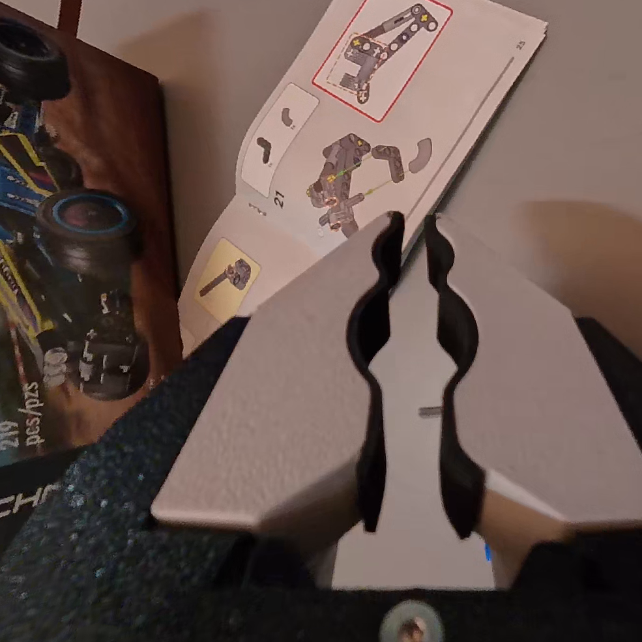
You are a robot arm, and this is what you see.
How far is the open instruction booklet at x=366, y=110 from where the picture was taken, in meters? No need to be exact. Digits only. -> 0.23
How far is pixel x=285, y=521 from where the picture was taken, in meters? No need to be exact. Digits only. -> 0.07
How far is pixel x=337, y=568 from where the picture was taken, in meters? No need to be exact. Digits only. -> 0.25
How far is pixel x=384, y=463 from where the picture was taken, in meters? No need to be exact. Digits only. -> 0.08
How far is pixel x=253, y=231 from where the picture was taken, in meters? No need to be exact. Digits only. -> 0.27
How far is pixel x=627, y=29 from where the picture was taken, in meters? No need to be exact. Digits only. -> 0.17
